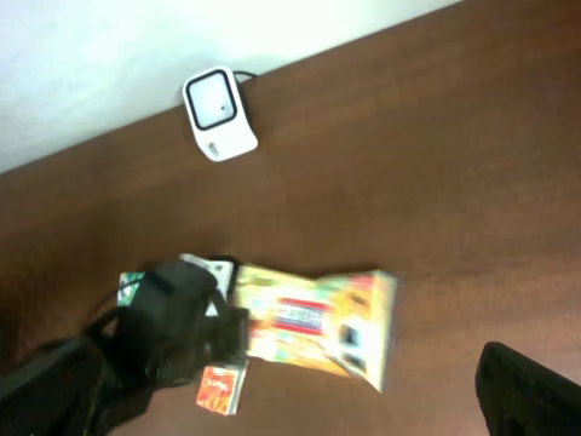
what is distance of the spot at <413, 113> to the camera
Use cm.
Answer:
59.4cm.
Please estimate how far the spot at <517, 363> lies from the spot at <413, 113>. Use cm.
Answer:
56.5cm.
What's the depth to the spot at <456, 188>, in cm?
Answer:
54.1cm.
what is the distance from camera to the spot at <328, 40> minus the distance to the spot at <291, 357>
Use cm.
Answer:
13.3cm.
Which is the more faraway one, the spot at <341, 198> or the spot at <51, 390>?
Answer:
The spot at <341, 198>.
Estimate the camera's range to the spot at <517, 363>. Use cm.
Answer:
8.0cm.
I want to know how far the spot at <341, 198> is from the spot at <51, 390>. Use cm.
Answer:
52.9cm.
